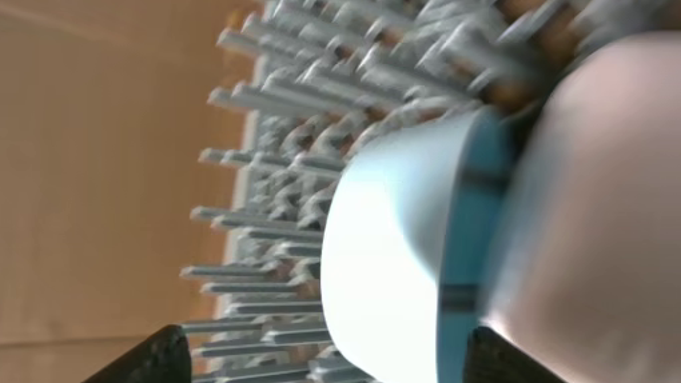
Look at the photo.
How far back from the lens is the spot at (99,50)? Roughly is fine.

0.52 m

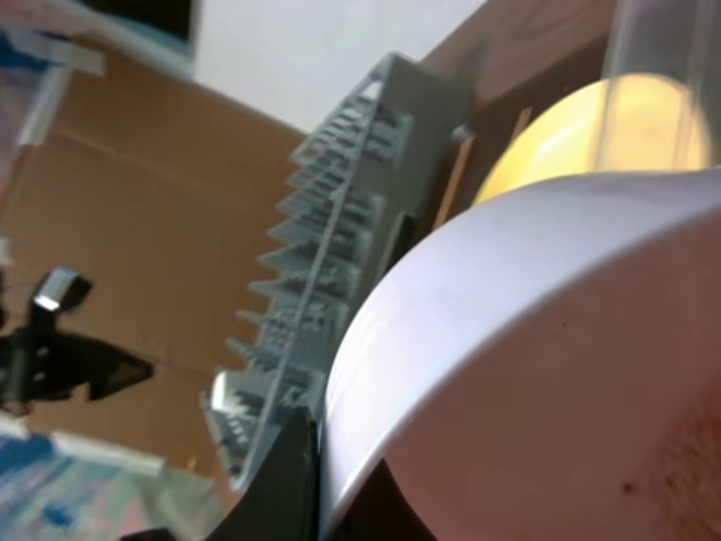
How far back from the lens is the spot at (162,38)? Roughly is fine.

1.00 m

